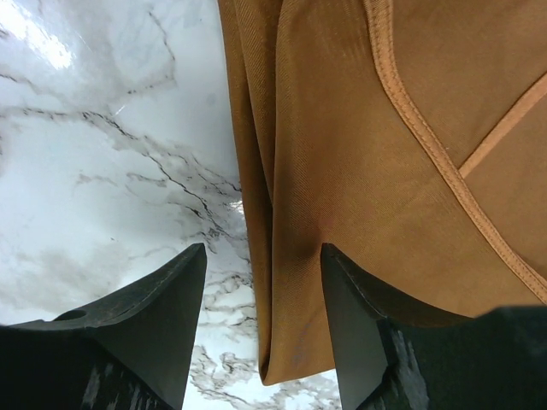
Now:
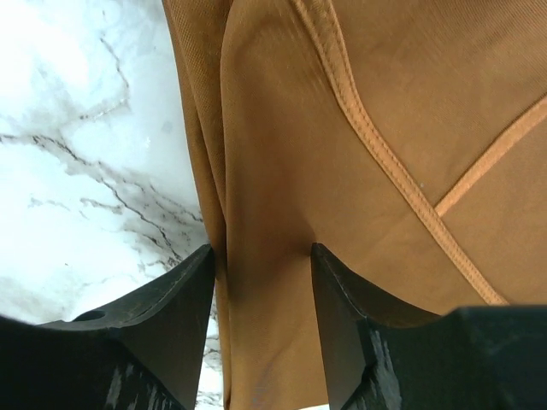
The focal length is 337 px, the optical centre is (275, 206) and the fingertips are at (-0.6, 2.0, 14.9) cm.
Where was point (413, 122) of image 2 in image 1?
[441, 87]
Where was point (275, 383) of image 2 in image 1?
[312, 343]
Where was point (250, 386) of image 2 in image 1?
[290, 346]
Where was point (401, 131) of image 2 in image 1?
[430, 95]
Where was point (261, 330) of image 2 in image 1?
[299, 293]
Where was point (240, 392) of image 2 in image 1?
[279, 353]
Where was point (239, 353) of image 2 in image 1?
[280, 316]
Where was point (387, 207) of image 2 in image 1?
[416, 170]
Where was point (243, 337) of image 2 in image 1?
[281, 301]
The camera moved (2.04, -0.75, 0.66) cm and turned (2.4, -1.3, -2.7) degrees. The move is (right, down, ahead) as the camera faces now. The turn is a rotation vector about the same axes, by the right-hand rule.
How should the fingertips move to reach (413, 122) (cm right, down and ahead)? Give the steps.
In image 1: (441, 87)
Lens distortion: small
With the camera's turn undone = (441, 87) rotated by (-2.4, 1.3, 2.7) degrees = (453, 109)
Shift in x = 453 - 413 = 40 px
Pixels from centre = 453 - 275 = 178 px
Depth = (focal length · move right - pixels from centre · move ahead) / shift = (337 · 2.04 - 178 · 0.66) / 40 = (687.48 - 117.48) / 40 = 570 / 40 = 14.2 cm
Right of the camera = (x - centre x) · depth / focal length = (413 - 275) · 14.2 / 337 = 5.8 cm
Down from the camera = (y - centre y) · depth / focal length = (122 - 206) · 14.2 / 337 = -3.5 cm
Offset = (right, down, depth) - fingertips = (5.8, -3.5, 14.2) - (-0.6, 2.0, 14.9) = (6.4, -5.5, -0.7) cm
If I closed now, would that point be between the fingertips? no
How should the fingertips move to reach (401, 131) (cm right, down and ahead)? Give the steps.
In image 1: (430, 95)
Lens distortion: small
With the camera's turn undone = (430, 95) rotated by (-2.4, 1.3, 2.7) degrees = (442, 117)
Shift in x = 442 - 401 = 41 px
Pixels from centre = 442 - 275 = 167 px
Depth = (focal length · move right - pixels from centre · move ahead) / shift = (337 · 2.04 - 167 · 0.66) / 41 = (687.48 - 110.22) / 41 = 577.26 / 41 = 14.1 cm
Right of the camera = (x - centre x) · depth / focal length = (401 - 275) · 14.1 / 337 = 5.3 cm
Down from the camera = (y - centre y) · depth / focal length = (131 - 206) · 14.1 / 337 = -3.1 cm
Offset = (right, down, depth) - fingertips = (5.3, -3.1, 14.1) - (-0.6, 2.0, 14.9) = (5.9, -5.1, -0.8) cm
If I closed now, would that point be between the fingertips? no
